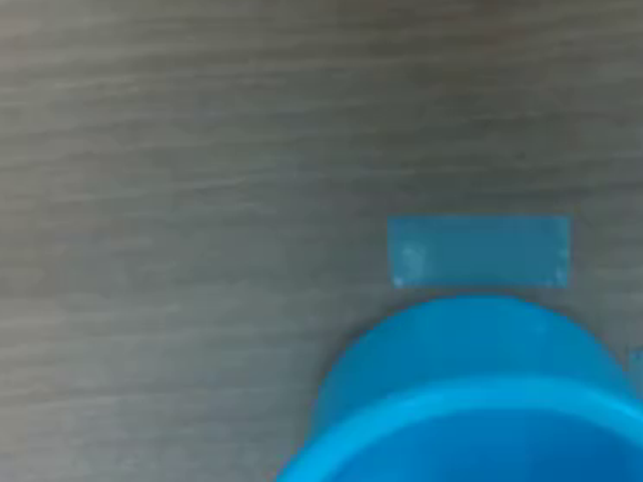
viewer distance to pixel (25, 410) (m):
0.274
pixel (642, 158) observed depth (m):
0.245
pixel (375, 101) observed depth (m):
0.246
point-to-point distance pixel (71, 258)–pixel (375, 101) (m):
0.084
pixel (334, 142) camera distance (m):
0.250
pixel (407, 164) distance from lens (m):
0.250
